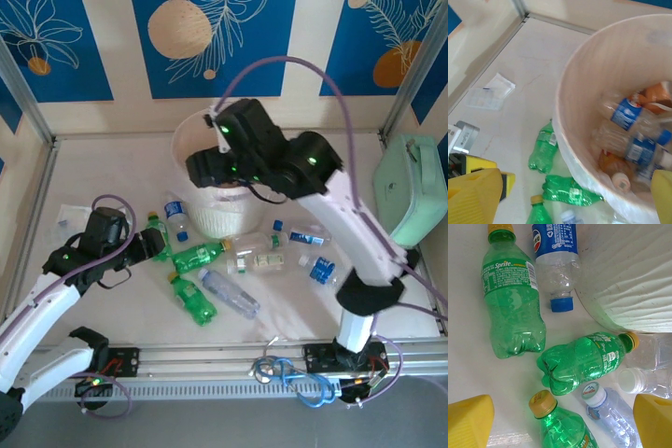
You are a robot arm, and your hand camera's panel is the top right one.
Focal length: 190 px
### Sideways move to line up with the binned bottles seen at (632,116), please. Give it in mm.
right: 103

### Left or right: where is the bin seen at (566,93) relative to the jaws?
left

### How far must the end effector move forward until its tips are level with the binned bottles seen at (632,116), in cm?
23.4

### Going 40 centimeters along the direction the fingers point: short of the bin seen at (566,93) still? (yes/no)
No

